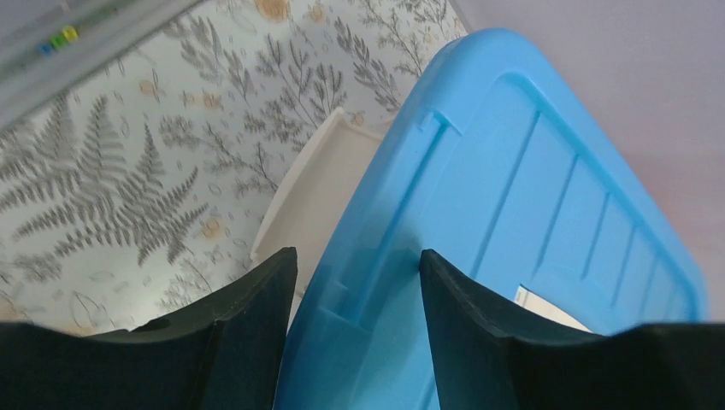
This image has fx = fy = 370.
- Along the direction of approach, how far does the blue lid lie ahead of the tips (mm)? Use a full sentence.
- The axial distance from the jaws to the blue lid is 38 millimeters.
- How far laterally do the gripper fingers have to travel to be aligned with the blue lid (mm)? Use a full sentence.
- The arm's lateral step to align the jaws with the blue lid is 66 millimeters to the right.
